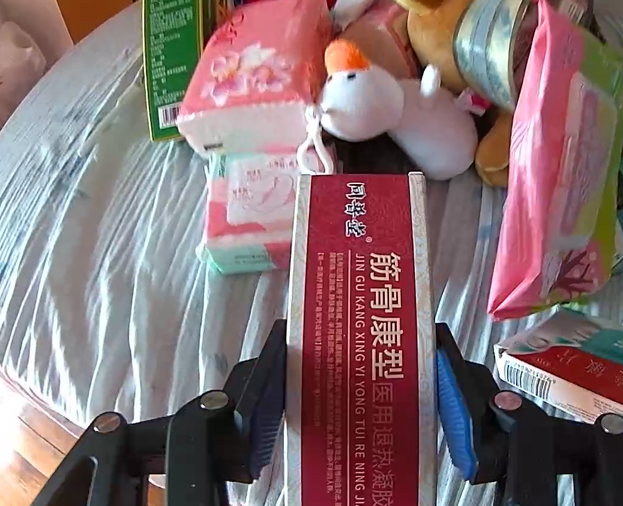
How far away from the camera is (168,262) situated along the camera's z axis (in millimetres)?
283

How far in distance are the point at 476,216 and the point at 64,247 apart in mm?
376

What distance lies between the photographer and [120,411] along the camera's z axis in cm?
22.5

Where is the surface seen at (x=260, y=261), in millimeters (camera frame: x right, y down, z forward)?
(-36, 6, 259)

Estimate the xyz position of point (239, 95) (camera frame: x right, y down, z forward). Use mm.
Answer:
(-54, -112, 246)

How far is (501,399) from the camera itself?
71 mm

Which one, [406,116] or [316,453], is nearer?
[316,453]

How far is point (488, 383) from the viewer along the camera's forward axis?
7.8 cm

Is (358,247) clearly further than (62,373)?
No

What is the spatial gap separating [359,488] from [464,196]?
0.257m

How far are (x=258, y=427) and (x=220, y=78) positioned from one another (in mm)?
261

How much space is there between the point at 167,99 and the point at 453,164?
0.846ft

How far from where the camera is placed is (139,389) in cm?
23.2

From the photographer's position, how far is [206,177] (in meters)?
0.324

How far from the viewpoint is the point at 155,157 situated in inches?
13.64

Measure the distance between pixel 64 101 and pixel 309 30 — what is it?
17.06 inches

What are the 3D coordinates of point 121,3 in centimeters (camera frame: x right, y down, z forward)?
(-52.8, -63.7, 71.5)

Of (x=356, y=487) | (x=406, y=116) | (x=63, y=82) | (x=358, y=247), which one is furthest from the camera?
(x=63, y=82)

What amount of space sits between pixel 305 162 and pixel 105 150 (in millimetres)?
263

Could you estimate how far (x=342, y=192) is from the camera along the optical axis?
0.399 feet

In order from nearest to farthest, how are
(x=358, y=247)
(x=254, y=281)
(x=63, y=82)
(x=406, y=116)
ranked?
(x=358, y=247) < (x=406, y=116) < (x=254, y=281) < (x=63, y=82)

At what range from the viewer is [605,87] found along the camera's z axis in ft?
0.440

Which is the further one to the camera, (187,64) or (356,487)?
(187,64)
